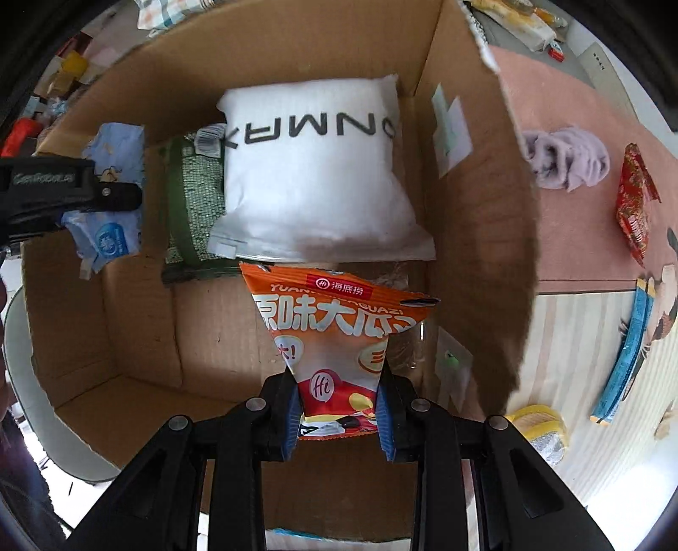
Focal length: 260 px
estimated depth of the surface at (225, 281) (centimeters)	18
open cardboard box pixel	(140, 322)
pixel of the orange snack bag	(339, 339)
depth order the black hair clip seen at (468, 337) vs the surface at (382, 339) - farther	Not in frame.
